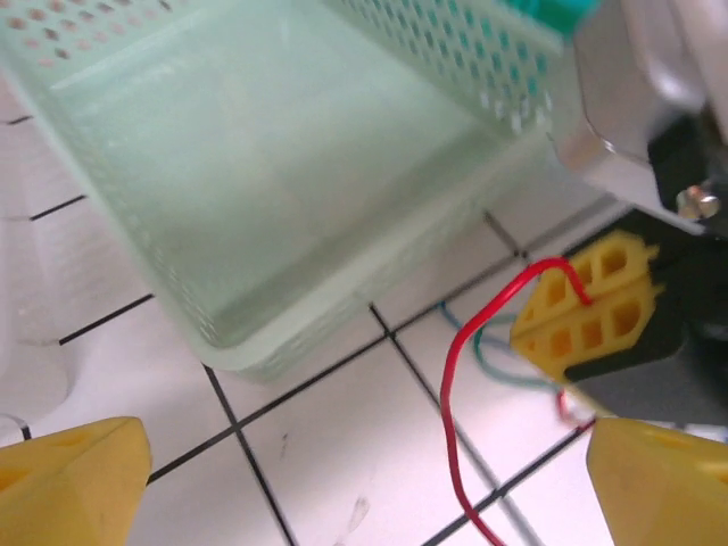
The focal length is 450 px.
### depth of the pale green basket at (x=286, y=330)
A: 2.6cm
B: 9.4cm
C: 4.9cm
D: 18.0cm
D

### Work out how far the spot at (x=50, y=191) is from the camera's viewpoint.
A: 31.6cm
B: 17.7cm
A

### The pale green basket at (x=286, y=330) is how far from the spot at (x=214, y=55)?
A: 29.8cm
B: 54.4cm
C: 99.4cm
D: 16.3cm
A

### Depth estimate for the spot at (x=159, y=370), please.
A: 25.7cm
B: 6.9cm
C: 3.5cm
D: 13.3cm
A

